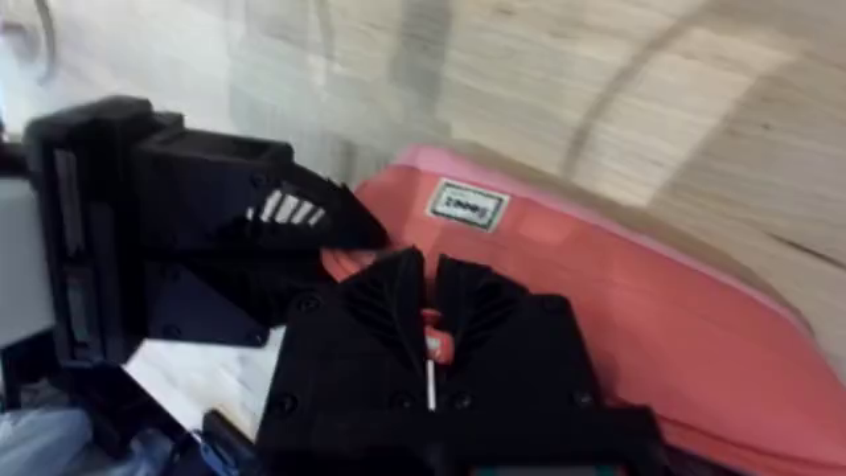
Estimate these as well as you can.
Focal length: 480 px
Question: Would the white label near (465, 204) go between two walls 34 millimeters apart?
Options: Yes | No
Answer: Yes

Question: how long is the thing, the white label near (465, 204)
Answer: 34 millimeters.

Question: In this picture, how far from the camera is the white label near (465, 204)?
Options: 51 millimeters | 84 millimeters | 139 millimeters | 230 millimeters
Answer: 230 millimeters

